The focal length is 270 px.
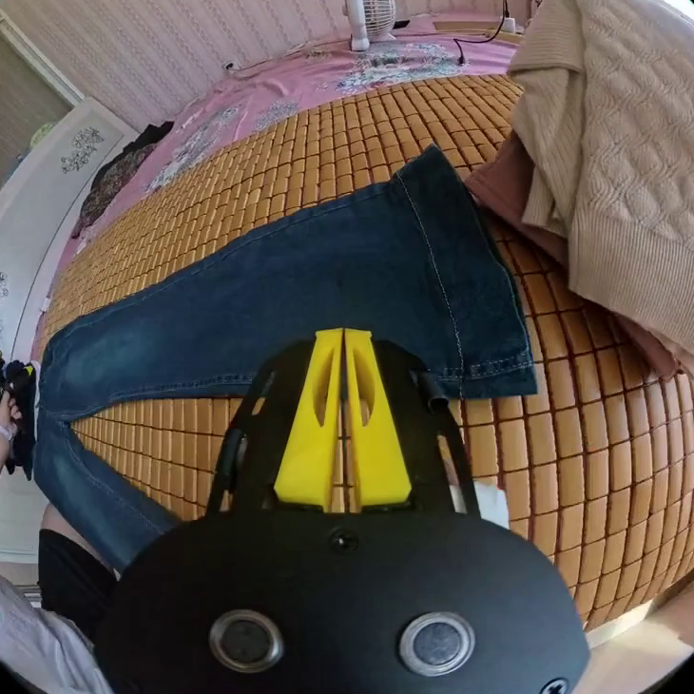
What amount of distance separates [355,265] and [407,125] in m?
0.223

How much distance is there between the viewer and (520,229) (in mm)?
162

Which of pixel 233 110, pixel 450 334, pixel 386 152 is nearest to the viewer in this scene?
pixel 450 334

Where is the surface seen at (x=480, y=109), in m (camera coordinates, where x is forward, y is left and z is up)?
(0.232, -0.173, 0.301)

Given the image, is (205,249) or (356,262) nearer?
(356,262)

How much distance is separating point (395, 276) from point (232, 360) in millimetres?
158

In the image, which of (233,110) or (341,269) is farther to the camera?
(233,110)

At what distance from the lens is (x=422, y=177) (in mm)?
200

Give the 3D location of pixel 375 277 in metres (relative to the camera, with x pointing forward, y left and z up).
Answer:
(0.205, -0.022, 0.055)

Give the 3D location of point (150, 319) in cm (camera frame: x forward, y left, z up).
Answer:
(28.8, 25.2, 3.2)

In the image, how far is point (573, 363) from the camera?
14.2 cm

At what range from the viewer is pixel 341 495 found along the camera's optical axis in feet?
0.560

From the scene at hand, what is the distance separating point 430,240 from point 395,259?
0.103 feet

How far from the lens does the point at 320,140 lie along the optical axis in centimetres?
30.1

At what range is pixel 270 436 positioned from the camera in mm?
72

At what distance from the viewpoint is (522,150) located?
0.136m

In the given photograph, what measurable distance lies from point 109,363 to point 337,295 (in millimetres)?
349

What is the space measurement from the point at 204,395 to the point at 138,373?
133mm

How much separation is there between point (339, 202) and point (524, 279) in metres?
0.185

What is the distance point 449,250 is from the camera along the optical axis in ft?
0.597

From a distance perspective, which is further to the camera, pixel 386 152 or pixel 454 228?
pixel 386 152

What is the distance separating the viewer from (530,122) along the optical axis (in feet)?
0.359

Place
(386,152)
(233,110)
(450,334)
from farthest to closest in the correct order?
(233,110)
(386,152)
(450,334)
